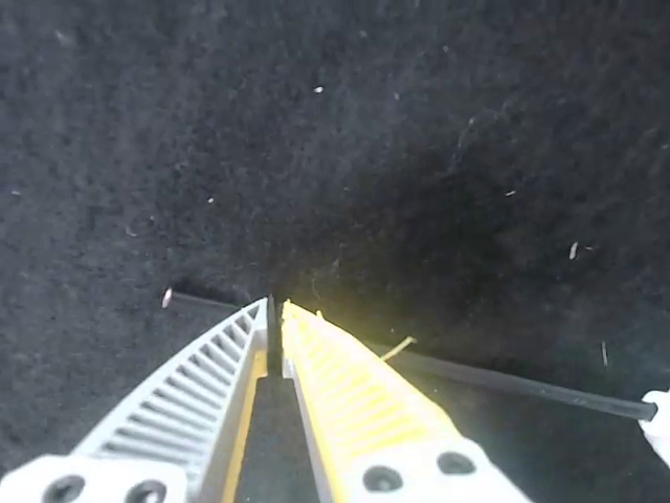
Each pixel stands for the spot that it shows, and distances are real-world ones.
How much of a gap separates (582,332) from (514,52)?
0.230ft

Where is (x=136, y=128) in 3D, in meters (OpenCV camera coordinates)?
(-0.037, -0.023, 0.094)

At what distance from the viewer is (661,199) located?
10.4 cm

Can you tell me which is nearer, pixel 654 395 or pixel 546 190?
pixel 546 190

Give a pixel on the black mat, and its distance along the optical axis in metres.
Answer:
[419,126], 0.096 metres

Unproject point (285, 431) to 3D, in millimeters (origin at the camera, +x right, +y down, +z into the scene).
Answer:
(-10, 51, 130)

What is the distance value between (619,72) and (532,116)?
18 mm

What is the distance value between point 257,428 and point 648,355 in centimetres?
10.4

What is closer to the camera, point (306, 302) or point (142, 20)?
point (142, 20)

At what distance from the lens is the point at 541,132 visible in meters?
0.10

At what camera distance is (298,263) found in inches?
4.25

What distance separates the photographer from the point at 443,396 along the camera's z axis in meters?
0.12

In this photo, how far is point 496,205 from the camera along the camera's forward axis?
0.10m

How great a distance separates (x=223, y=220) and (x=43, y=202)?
0.123 feet

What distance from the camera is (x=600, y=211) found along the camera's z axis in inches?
4.12

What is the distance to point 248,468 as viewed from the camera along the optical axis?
136 mm

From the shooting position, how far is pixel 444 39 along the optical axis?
8.9cm

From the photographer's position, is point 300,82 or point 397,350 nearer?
point 300,82

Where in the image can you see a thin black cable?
(503, 380)
